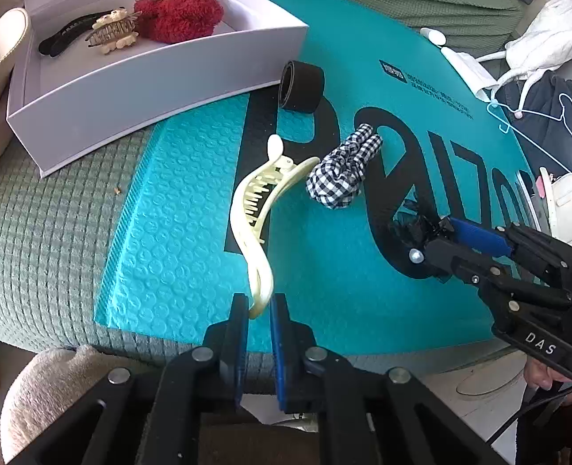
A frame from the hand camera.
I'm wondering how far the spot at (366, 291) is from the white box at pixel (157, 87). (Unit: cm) approx. 18.9 cm
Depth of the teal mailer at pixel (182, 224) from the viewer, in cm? approx. 14.7 cm
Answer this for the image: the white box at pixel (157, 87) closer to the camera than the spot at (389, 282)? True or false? true
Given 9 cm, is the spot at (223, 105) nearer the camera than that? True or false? false
